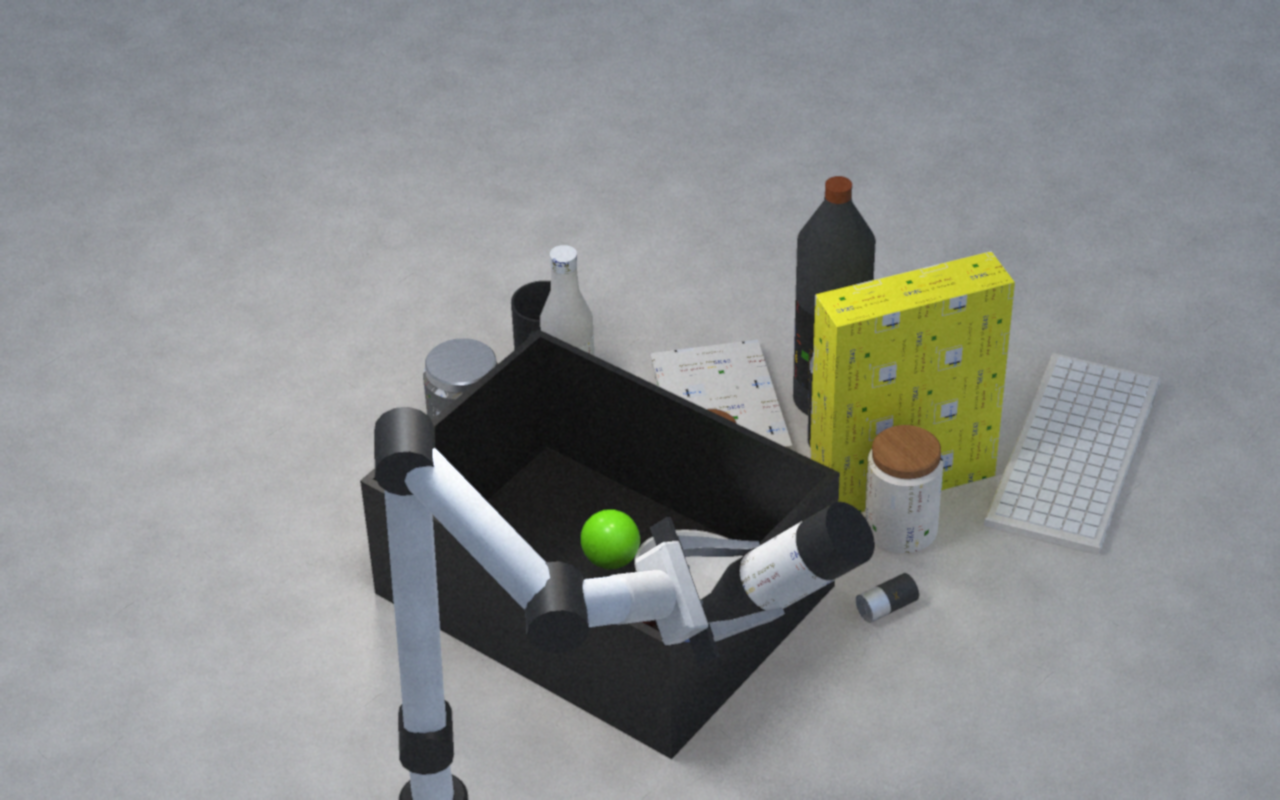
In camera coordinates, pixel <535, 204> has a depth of 3.22 metres.
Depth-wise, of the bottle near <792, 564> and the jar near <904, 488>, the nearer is the bottle.
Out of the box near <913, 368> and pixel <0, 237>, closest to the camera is the box near <913, 368>.
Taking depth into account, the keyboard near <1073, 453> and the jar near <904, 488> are 0.27 metres apart.
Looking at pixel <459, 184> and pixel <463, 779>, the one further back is pixel <459, 184>.
